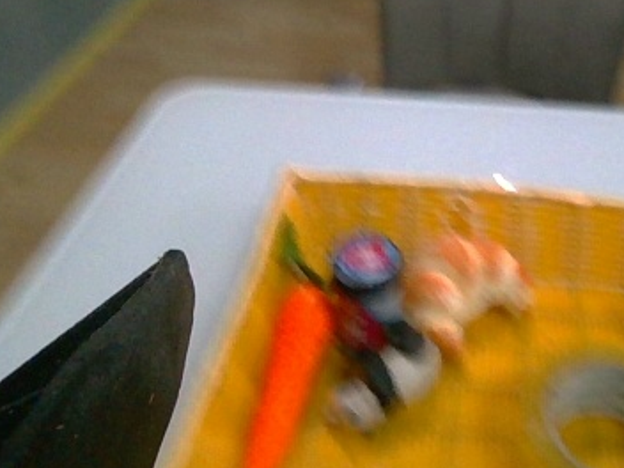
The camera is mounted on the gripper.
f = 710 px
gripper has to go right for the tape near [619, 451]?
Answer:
Yes.
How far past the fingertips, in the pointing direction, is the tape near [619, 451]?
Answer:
0.183 metres.
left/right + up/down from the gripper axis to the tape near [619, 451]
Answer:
Right: 0.116 metres, down: 0.295 metres.
